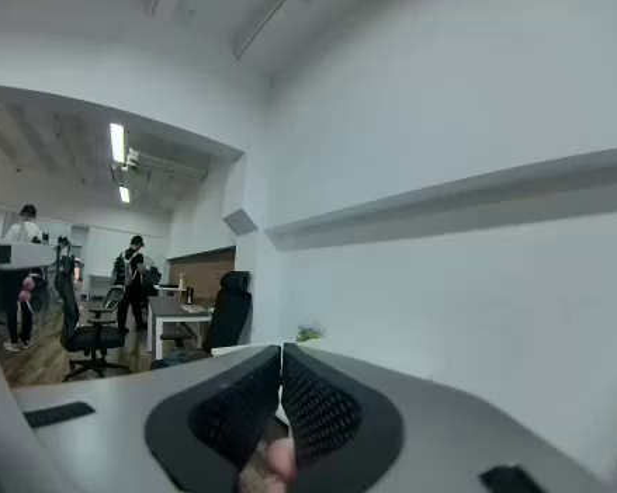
**Question:** pixel 219,292 further from lens than the plant at 309,334
[A] No [B] Yes
**Answer:** B

**Question:** Which one's further back, pixel 336,117 or pixel 262,184?
[A] pixel 336,117 [B] pixel 262,184
**Answer:** B

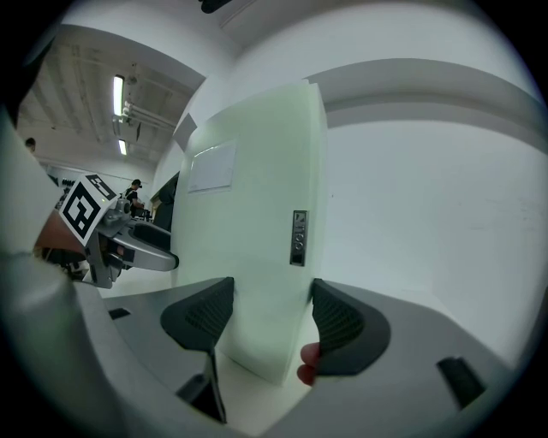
**Question:** pixel 381,263 further from lens than the slab at 248,239
[A] Yes [B] No
**Answer:** A

**Question:** Which one's further back, pixel 356,281 or pixel 294,310?
[A] pixel 356,281 [B] pixel 294,310
**Answer:** A

